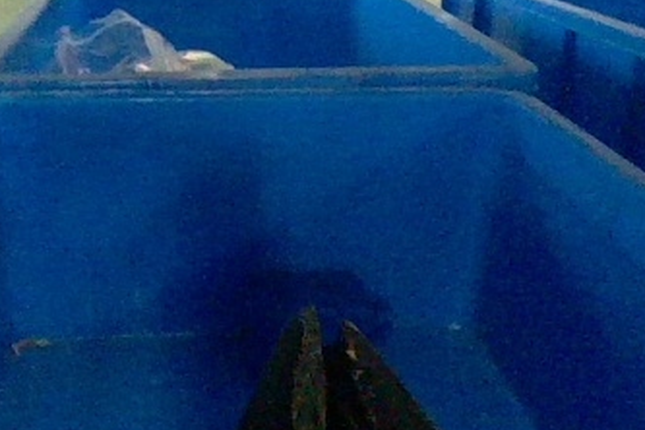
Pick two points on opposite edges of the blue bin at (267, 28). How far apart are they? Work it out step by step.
Physical size: about 34.2 cm
Opposite edges: (6, 31), (463, 27)
Size in the image = sqrt((463 - 6)^2 + (31 - 27)^2) = 457 px
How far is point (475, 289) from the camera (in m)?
0.483
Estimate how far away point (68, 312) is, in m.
0.480
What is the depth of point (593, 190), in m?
0.358
